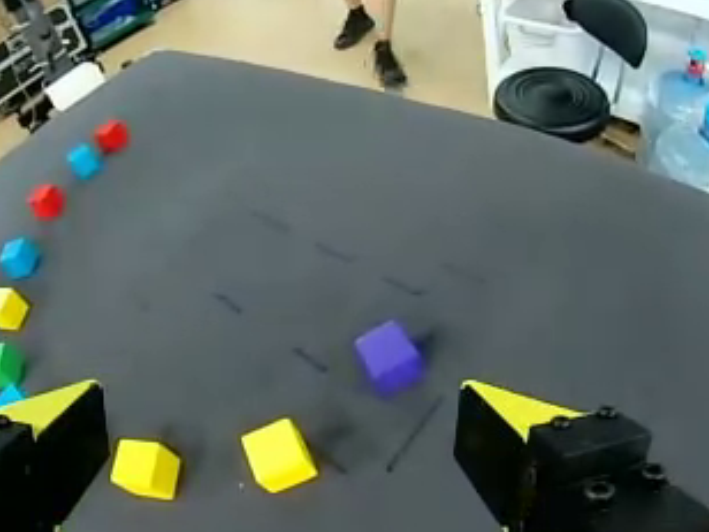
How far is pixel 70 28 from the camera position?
3117 millimetres

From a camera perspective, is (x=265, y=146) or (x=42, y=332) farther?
(x=265, y=146)

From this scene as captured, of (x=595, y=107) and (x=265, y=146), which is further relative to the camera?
(x=595, y=107)

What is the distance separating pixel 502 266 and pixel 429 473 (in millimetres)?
159

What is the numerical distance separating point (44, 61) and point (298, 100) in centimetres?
242.1

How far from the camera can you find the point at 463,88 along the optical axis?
193.3 cm

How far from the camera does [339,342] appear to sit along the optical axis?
331mm

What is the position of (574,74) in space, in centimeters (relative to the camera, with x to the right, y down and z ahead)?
(61.8, -50.2, 116.5)

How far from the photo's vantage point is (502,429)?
0.300ft

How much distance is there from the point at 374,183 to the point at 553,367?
9.06 inches

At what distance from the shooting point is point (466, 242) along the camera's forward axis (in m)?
0.367

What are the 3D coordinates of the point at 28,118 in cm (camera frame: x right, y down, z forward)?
(-220.7, -97.4, 266.5)

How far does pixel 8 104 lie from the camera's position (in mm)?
2920

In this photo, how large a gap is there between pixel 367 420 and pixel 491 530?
10.3 cm

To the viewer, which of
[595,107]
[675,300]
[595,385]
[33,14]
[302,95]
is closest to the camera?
[595,385]

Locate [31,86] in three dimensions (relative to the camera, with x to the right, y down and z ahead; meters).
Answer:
(-2.432, -1.330, 2.906)

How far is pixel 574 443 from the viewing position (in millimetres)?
75

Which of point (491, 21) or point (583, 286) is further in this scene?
point (491, 21)

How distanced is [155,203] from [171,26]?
3637mm

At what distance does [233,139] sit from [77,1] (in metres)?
4.294

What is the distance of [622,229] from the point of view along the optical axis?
1.121 feet

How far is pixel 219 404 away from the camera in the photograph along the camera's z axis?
0.313m

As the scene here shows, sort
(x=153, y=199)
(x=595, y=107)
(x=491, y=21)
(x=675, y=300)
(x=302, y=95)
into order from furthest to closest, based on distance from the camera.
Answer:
(x=491, y=21) > (x=595, y=107) > (x=302, y=95) > (x=153, y=199) > (x=675, y=300)
